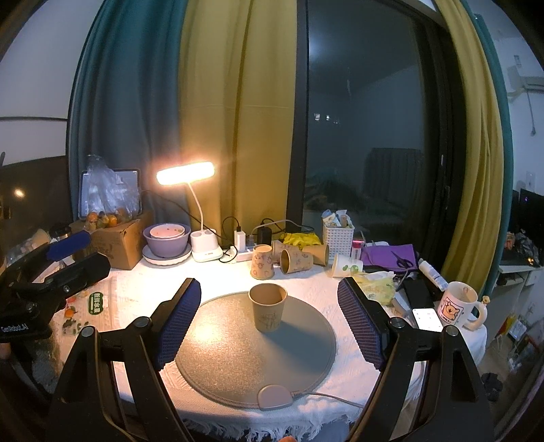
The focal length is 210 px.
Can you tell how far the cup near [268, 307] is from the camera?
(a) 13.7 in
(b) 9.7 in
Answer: a
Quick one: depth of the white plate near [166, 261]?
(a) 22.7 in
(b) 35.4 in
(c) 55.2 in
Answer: a
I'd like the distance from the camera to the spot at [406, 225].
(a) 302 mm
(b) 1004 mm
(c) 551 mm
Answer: b
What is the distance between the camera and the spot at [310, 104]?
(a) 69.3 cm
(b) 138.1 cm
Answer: a
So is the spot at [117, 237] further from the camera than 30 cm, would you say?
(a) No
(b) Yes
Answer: b
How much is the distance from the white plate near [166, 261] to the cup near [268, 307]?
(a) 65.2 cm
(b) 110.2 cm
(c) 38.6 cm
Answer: c
